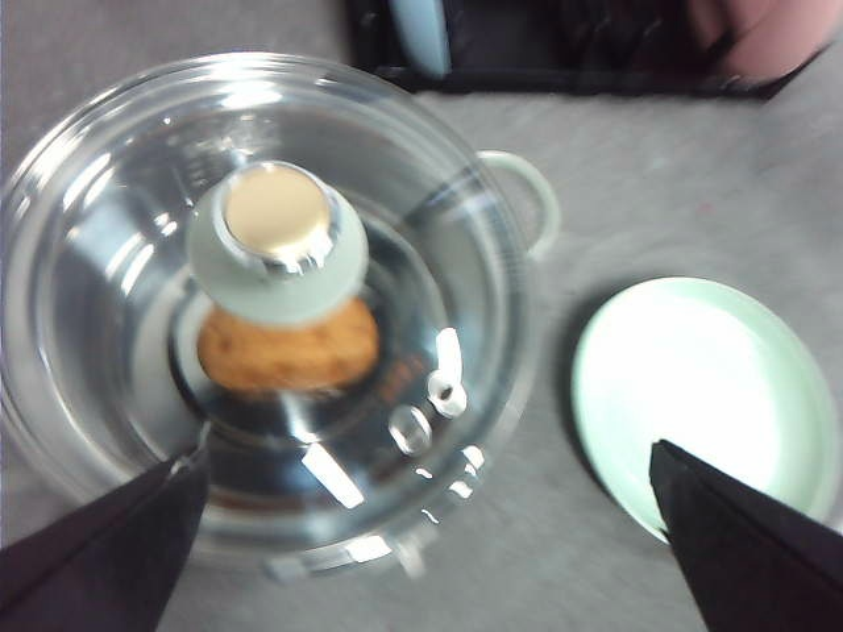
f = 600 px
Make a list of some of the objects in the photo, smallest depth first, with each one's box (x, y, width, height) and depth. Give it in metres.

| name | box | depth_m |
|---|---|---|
| glass pot lid | [3, 54, 529, 515] | 0.307 |
| light green plate | [572, 278, 267, 262] | 0.460 |
| pink cup | [689, 0, 154, 82] | 0.476 |
| black tray | [346, 0, 464, 99] | 0.513 |

